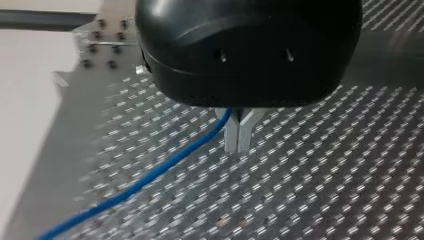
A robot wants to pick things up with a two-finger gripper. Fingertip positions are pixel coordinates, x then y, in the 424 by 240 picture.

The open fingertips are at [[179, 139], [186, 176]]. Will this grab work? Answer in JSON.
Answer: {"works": false, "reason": "slips"}

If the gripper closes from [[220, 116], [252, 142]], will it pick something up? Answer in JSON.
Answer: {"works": false, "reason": "misses"}

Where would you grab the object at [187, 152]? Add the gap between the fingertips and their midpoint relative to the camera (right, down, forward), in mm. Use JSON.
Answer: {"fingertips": [[170, 149], [188, 169]], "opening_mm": 30, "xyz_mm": [-35, 29, 290]}

